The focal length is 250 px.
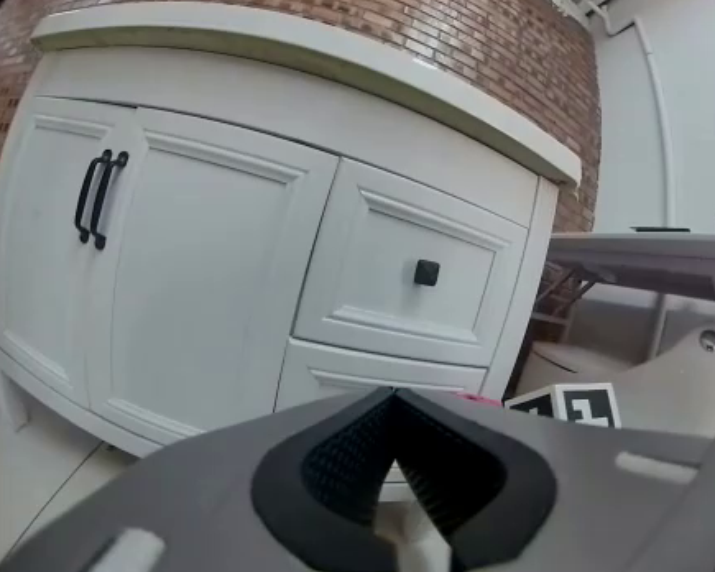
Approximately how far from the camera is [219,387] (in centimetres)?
29.8

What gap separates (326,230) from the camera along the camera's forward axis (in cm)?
28.6

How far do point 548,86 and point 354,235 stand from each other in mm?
1333

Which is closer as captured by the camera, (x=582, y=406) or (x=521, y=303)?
(x=582, y=406)

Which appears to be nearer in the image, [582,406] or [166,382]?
[582,406]

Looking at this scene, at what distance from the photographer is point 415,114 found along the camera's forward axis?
277 millimetres

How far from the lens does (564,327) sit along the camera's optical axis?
0.848 m

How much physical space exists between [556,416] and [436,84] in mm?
368

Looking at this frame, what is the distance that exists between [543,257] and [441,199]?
0.205 metres

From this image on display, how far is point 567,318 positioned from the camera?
0.834 meters

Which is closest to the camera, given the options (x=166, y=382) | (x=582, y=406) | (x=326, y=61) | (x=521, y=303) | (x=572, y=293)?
(x=582, y=406)

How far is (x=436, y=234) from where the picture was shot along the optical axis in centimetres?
30.6

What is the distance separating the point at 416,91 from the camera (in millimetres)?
241

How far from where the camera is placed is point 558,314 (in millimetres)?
824

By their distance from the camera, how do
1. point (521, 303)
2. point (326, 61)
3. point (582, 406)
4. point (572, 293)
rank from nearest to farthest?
point (582, 406) → point (326, 61) → point (521, 303) → point (572, 293)

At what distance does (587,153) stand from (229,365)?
63.01 inches

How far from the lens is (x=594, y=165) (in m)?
0.846

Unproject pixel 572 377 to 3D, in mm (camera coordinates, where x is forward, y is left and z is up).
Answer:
(480, -535, -246)

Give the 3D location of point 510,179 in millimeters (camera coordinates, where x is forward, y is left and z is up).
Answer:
(306, -225, 157)

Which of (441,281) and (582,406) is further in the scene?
(441,281)

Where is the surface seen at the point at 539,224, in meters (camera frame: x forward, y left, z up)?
(0.322, -0.287, 0.095)

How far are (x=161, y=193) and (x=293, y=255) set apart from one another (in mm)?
186

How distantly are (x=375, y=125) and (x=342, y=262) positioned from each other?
0.178m
